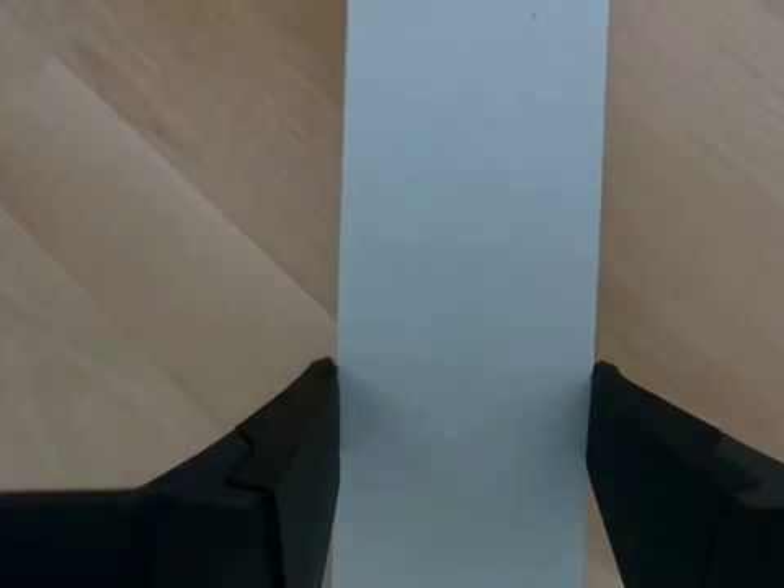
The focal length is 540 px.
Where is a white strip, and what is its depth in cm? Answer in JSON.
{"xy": [476, 72], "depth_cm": 10.0}
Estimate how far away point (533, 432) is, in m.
0.10
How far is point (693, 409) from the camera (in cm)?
13.2
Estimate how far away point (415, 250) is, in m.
0.10
